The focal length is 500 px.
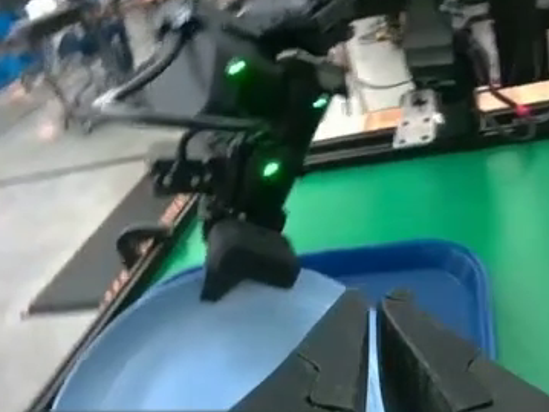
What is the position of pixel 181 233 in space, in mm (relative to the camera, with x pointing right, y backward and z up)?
(-118, -656, -36)

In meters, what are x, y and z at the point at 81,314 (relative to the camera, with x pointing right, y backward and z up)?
(-0.813, -2.182, -0.464)

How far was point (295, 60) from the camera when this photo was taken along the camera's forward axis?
0.342m

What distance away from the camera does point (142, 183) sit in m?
3.125

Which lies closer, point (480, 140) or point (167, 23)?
point (167, 23)

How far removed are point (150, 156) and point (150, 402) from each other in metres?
0.200

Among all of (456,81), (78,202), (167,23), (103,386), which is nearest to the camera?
(167,23)

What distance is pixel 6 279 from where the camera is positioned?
8.897 feet

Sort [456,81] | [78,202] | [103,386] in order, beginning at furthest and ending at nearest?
1. [78,202]
2. [456,81]
3. [103,386]

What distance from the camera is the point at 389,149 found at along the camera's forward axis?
0.638 m

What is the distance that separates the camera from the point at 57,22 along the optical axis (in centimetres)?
421.2

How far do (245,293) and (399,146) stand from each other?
30.4 centimetres

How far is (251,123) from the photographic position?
12.90 inches

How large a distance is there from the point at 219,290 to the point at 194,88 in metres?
0.173

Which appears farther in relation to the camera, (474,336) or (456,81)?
(456,81)

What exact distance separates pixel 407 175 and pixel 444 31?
169mm

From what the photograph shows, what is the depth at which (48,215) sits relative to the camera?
320.5cm

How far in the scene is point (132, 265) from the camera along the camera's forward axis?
627mm

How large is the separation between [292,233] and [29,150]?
4.452 m

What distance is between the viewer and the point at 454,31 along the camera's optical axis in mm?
526

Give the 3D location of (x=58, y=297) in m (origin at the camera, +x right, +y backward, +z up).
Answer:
(-0.979, -2.360, -0.422)

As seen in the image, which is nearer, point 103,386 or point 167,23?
point 167,23

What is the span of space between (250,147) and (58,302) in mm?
2235
